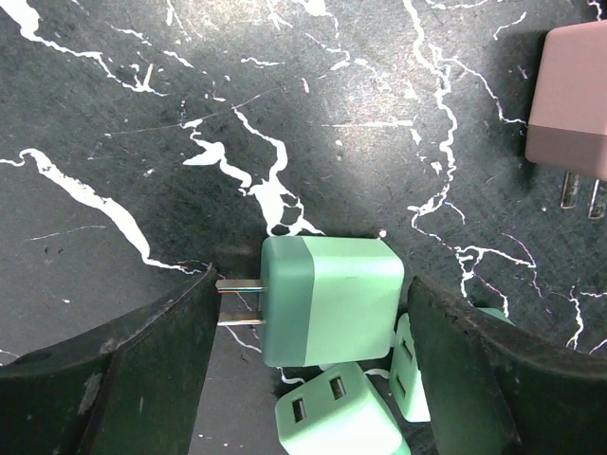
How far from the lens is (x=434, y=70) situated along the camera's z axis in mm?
138

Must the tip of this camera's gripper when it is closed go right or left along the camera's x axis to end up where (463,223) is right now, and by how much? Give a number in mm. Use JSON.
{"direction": "right", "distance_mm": 61}

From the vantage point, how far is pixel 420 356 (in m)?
0.130

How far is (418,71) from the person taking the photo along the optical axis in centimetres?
13.7

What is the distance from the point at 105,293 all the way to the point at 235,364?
0.187ft

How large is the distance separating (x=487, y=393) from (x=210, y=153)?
0.343 ft

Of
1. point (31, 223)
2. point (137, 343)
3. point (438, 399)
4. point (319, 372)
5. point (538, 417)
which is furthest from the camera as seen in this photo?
point (319, 372)

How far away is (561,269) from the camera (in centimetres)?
17.9

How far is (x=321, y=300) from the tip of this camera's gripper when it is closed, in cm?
1.9

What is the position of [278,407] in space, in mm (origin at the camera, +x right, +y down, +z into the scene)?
(-10, 75, 171)

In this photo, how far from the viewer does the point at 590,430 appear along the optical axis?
5.4 cm

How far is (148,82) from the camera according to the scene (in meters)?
0.125

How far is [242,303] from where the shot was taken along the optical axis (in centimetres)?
15.7

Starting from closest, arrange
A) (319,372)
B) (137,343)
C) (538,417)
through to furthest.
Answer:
(538,417)
(137,343)
(319,372)

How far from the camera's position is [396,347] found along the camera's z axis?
17.1cm

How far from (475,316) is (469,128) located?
7.7cm

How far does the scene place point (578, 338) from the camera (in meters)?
0.197

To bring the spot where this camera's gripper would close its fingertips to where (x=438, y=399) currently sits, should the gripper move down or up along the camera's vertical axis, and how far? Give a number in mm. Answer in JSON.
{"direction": "down", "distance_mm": 29}

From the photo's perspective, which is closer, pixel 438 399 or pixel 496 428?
pixel 496 428

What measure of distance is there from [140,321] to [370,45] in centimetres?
10.7

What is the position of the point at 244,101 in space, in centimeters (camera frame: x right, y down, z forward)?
(-1.9, -4.0, 13.2)

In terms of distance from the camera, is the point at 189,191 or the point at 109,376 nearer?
the point at 109,376

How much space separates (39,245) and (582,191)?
20.7cm

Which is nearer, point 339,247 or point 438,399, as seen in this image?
point 438,399

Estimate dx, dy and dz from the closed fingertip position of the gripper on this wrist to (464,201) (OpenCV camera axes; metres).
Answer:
(0.060, -0.029, 0.009)

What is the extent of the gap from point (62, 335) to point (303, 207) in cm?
9.8

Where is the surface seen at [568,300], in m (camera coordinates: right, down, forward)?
(0.124, 0.034, 0.186)
